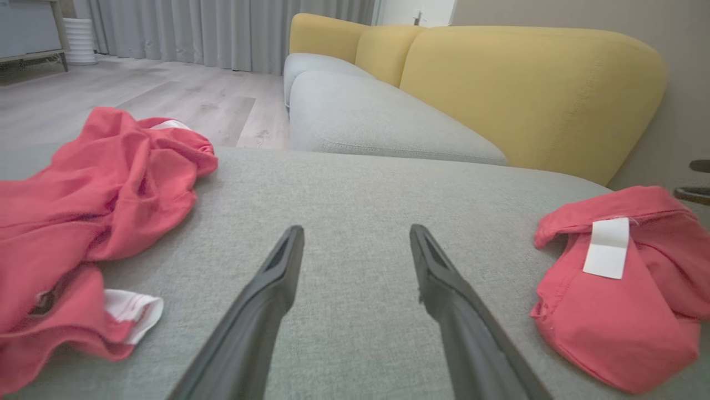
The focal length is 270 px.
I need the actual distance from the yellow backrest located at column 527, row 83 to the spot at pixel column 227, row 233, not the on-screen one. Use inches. About 34.8 in.
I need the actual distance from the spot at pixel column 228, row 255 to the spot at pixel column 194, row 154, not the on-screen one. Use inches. About 4.7 in.
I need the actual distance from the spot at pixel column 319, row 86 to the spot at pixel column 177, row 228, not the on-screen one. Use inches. About 37.6 in.
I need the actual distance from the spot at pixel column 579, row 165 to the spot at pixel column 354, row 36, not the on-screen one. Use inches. About 93.2 in.
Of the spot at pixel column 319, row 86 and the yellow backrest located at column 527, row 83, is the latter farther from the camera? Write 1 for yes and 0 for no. 0
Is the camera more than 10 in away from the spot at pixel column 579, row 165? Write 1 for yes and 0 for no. 1
